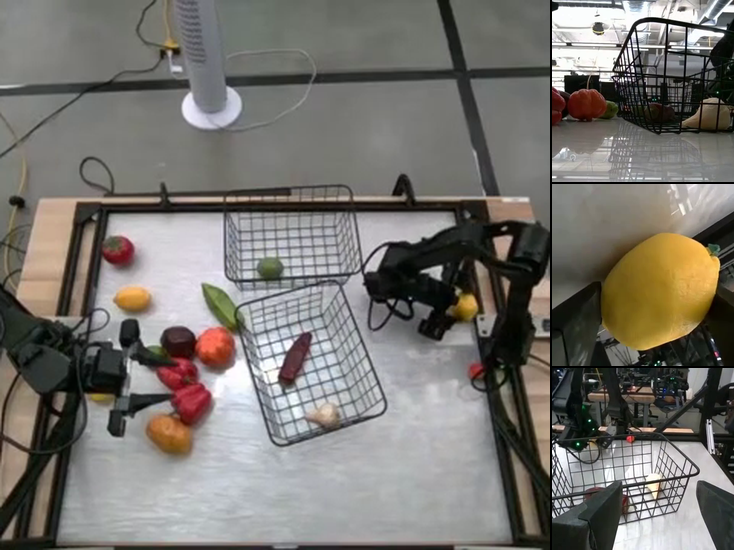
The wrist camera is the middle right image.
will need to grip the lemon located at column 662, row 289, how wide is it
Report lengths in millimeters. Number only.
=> 50
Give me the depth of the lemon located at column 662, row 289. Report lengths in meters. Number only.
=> 0.085
